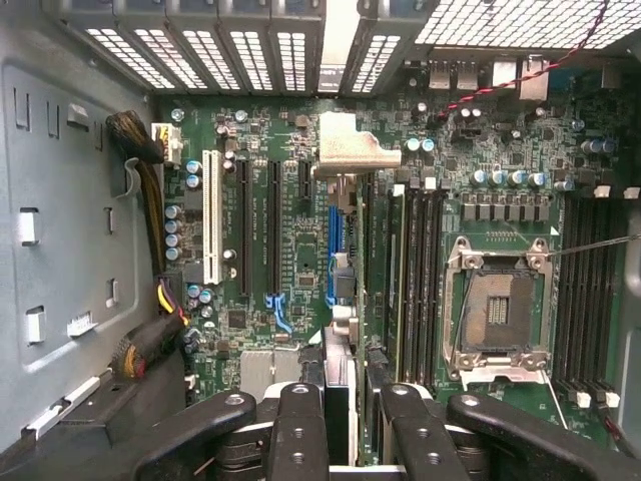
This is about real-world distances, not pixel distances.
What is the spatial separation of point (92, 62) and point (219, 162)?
8.9 centimetres

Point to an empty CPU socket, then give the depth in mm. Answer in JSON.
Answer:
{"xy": [498, 302], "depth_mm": 275}

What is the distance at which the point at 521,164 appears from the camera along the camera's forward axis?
26.9cm

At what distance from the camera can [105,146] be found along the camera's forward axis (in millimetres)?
203

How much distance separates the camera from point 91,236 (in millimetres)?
191

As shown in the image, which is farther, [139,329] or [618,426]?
[618,426]

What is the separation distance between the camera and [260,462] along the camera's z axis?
0.096 m

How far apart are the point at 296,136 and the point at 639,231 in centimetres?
24.7

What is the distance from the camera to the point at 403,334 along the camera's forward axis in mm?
274

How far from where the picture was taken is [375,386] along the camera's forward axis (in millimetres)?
118

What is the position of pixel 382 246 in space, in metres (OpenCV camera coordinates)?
(0.043, 0.000, 0.270)

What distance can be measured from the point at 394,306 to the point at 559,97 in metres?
0.182

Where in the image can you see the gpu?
(354,152)

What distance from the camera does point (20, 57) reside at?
0.466ft

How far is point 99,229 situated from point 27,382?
0.258 feet

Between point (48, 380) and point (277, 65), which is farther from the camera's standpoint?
point (277, 65)

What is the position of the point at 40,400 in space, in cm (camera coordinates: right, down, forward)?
(-10.9, 6.1, 15.3)

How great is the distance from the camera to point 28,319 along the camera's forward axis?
14.8 cm
